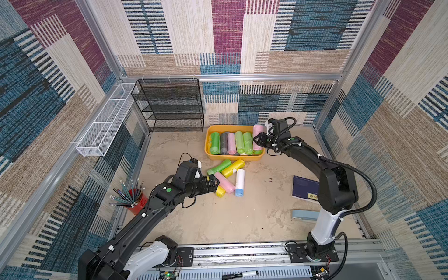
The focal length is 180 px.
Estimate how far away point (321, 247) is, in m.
0.64
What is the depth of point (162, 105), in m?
1.10
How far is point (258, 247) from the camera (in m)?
0.79
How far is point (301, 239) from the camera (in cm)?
79.7
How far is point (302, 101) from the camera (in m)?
1.12
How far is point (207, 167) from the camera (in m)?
1.04
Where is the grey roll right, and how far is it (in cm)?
(224, 135), 107.9 cm
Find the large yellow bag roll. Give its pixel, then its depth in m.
(209, 137), 1.113 m
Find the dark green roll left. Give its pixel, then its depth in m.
(215, 136), 1.087 m
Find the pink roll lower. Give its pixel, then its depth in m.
(232, 146), 1.037 m
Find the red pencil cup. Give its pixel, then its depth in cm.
(130, 198), 82.6 cm
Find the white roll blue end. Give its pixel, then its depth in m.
(239, 193), 0.896 m
